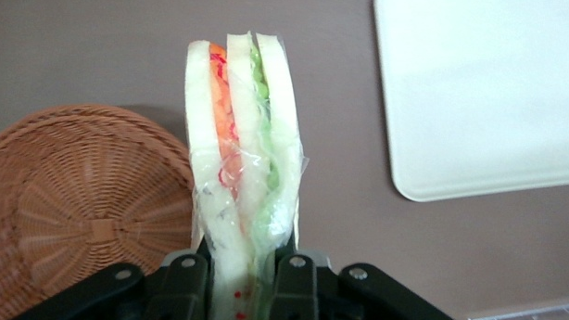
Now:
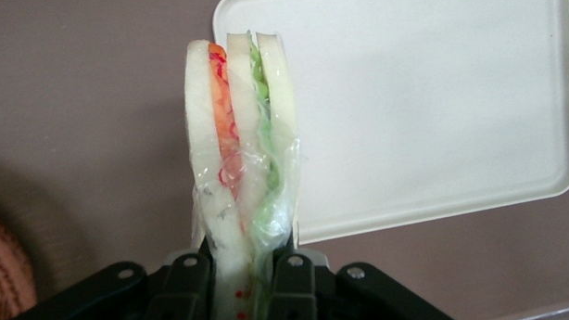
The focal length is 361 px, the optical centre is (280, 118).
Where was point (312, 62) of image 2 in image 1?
[455, 38]
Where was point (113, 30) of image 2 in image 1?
[288, 5]
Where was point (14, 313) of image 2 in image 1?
hidden
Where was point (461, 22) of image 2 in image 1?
out of view
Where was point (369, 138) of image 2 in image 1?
[502, 108]
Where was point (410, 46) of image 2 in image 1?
[544, 27]
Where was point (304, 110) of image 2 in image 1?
[445, 80]
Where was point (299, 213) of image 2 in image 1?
[437, 173]
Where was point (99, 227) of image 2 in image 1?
hidden
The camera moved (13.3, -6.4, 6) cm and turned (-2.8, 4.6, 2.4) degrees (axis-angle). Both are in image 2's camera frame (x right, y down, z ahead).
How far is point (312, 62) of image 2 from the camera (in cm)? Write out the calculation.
In image 1: (455, 38)
Lens distortion: small
With the camera's turn undone = (455, 38) rotated by (2.8, -4.6, -2.4) degrees = (419, 16)
Disparity in x = 419 - 312 = 107 px
Pixels from centre = 419 - 280 = 139 px
Depth = (focal length * move right - pixels from centre * move ahead) / disparity = (361 * 13.3 - 139 * 6) / 107 = (4801.3 - 834) / 107 = 3967.3 / 107 = 37.1 cm
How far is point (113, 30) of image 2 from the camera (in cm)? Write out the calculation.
In image 1: (288, 5)
Lens distortion: small
With the camera's turn undone = (288, 5) rotated by (2.8, -4.6, -2.4) degrees = (254, -15)
Disparity in x = 254 - 113 = 141 px
Pixels from centre = 254 - 280 = -26 px
Depth = (focal length * move right - pixels from centre * move ahead) / disparity = (361 * 13.3 - (-26) * 6) / 141 = (4801.3 - (-156)) / 141 = 4957.3 / 141 = 35.2 cm
